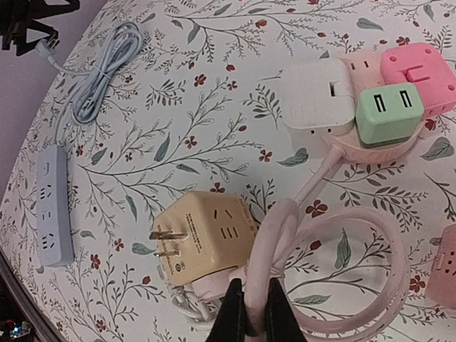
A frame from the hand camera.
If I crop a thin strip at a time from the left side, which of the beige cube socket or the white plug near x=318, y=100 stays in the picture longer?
the white plug
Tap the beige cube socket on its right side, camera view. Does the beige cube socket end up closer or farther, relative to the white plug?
farther
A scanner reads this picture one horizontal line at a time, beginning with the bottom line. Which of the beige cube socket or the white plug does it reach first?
the beige cube socket
